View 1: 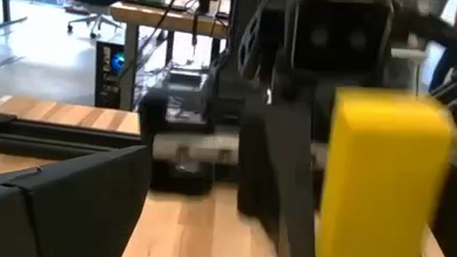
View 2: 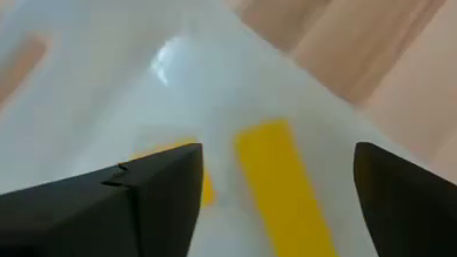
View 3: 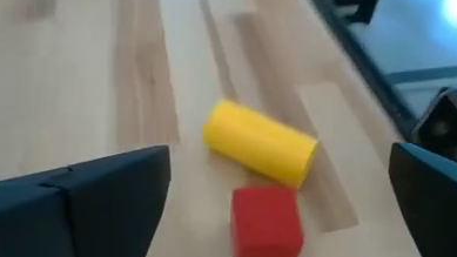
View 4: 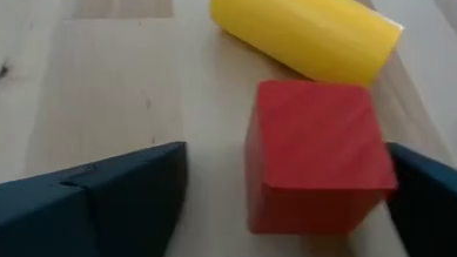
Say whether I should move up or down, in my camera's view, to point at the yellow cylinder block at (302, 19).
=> Up.
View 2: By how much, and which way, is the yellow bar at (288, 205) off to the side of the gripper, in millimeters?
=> Right by 10 millimetres.
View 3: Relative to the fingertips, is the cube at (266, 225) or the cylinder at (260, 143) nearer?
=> The cube.
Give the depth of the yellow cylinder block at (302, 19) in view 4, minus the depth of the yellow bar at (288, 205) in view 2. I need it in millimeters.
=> -62 millimetres.
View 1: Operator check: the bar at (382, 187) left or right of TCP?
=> Right.
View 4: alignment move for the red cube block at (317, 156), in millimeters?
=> Right by 6 millimetres, up by 14 millimetres.
